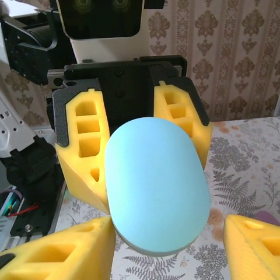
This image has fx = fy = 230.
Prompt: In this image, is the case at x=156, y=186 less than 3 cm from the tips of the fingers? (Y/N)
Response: Y.

